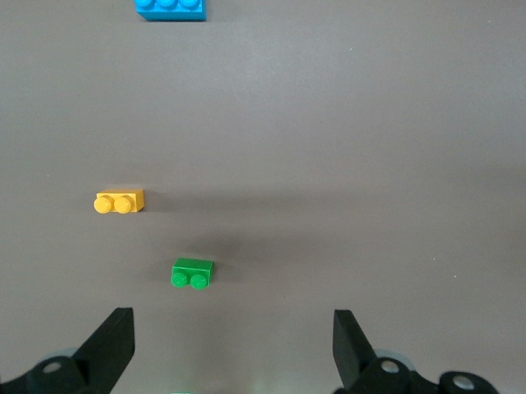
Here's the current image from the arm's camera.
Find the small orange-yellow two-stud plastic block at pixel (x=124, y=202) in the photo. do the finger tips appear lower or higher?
lower

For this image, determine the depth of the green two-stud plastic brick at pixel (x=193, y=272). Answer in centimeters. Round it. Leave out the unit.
55

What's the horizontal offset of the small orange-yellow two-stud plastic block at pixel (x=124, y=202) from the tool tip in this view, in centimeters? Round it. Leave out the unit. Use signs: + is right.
-20

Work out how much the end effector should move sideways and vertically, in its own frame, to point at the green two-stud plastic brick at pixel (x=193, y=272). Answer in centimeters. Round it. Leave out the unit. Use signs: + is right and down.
[-9, 11]

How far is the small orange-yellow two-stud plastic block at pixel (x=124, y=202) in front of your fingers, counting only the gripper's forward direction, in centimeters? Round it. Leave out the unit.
36

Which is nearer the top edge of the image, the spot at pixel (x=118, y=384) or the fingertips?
the fingertips

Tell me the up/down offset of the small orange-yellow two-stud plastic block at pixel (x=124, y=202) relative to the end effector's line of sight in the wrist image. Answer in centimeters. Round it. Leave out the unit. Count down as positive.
-1

